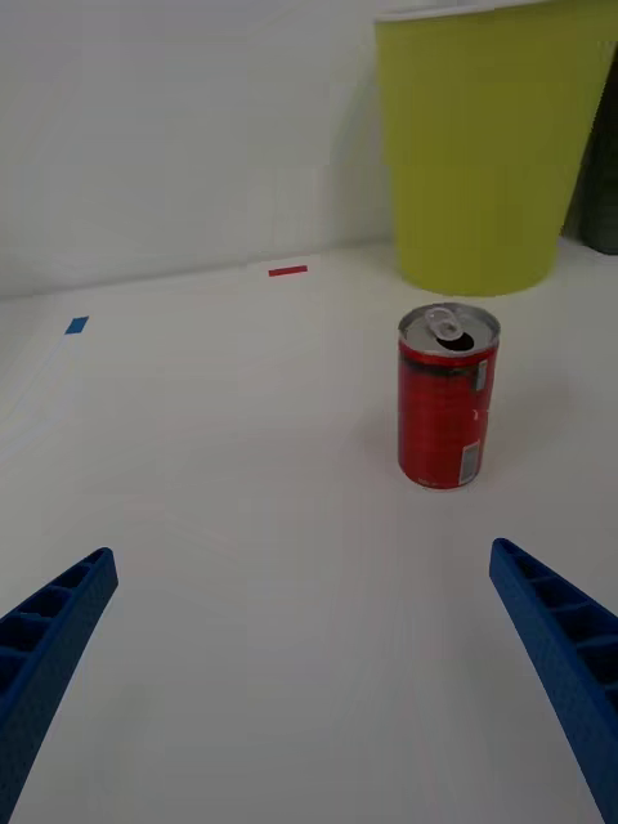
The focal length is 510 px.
Input: Would you say the can is wider than 10 cm?
Output: no
Input: What's the biggest dimension of the can (centimetres)? A rough figure will do.
Output: 11
Input: Find the distance between the can and the camera. I need it in centimetres. A rough figure will do.
Output: 26
